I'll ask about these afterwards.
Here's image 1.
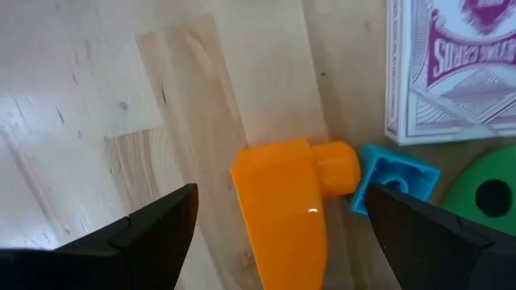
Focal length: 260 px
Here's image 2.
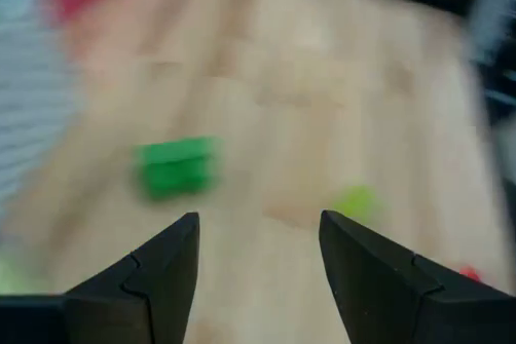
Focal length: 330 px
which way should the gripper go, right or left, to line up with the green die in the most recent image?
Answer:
left
